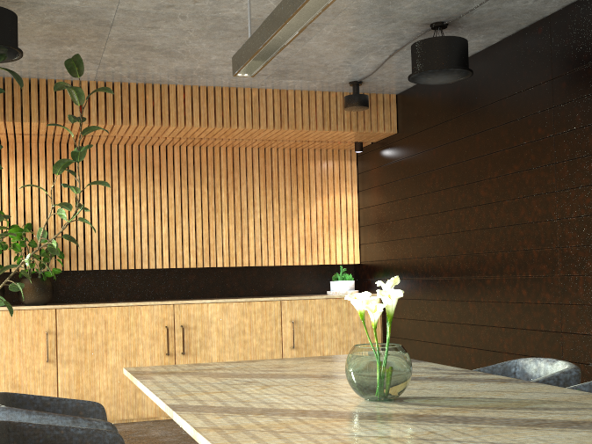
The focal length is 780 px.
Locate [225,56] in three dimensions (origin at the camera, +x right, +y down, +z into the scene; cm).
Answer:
(-64, -149, 709)

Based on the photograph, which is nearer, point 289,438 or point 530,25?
point 289,438

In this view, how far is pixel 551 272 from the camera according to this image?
20.5ft

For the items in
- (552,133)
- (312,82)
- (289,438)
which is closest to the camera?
(289,438)

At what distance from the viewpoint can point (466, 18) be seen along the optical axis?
632 centimetres

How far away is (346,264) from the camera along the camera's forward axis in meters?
9.91

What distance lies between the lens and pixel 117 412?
806 centimetres

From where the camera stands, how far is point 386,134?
883cm

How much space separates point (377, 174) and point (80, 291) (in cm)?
372

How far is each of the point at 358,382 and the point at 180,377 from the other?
4.64 feet

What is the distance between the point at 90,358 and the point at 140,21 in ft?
12.1

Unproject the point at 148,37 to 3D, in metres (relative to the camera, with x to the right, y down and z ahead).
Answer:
(-1.21, -1.52, 6.45)

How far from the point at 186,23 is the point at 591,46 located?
9.95 feet

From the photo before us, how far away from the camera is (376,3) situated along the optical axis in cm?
589

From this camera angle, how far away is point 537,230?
6432 millimetres

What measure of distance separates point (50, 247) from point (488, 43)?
4163 millimetres

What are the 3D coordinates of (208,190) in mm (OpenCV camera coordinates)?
(-1037, -373, 9215)

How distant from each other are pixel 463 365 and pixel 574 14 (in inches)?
130

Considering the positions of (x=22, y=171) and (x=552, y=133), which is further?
(x=22, y=171)

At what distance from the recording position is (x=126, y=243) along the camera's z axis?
29.0ft

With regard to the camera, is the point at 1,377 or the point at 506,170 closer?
the point at 506,170

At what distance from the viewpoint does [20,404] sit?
4.00 m

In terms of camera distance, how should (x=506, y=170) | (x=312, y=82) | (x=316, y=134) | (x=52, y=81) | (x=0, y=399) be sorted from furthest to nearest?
(x=316, y=134), (x=312, y=82), (x=52, y=81), (x=506, y=170), (x=0, y=399)
